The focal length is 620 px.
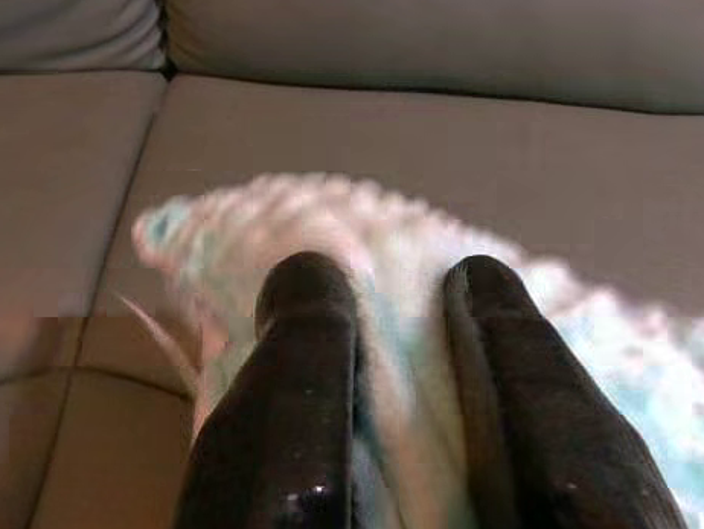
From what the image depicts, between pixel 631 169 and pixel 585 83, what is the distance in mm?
95

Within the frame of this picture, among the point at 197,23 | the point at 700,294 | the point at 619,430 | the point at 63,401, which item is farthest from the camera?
the point at 197,23

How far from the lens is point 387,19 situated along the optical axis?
0.525 m

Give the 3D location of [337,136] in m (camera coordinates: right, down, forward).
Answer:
(-0.012, -0.108, 0.523)

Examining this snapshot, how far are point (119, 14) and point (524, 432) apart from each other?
579 millimetres

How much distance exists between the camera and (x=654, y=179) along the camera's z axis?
52.4cm

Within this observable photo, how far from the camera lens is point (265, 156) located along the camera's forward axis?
50.3 cm

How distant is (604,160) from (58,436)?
1.514 ft

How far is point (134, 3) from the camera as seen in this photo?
1.784ft

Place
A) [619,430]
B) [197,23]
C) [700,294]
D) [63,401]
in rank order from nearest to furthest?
[619,430] < [63,401] < [700,294] < [197,23]

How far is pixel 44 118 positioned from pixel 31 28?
0.085 m

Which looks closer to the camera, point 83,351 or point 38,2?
point 83,351

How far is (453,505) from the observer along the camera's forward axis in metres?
0.073

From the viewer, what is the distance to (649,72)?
0.562m

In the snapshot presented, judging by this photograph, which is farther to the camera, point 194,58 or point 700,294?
point 194,58

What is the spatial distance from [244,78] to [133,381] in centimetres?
31.3

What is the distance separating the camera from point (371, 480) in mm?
77

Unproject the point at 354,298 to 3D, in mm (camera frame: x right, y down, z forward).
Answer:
(0, 5, 90)

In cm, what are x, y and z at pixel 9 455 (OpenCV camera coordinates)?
(-18.8, 10.5, 34.7)

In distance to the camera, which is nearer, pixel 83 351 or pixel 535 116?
pixel 83 351

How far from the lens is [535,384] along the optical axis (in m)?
0.066

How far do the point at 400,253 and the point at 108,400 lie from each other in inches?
12.34

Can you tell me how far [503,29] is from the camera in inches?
20.88
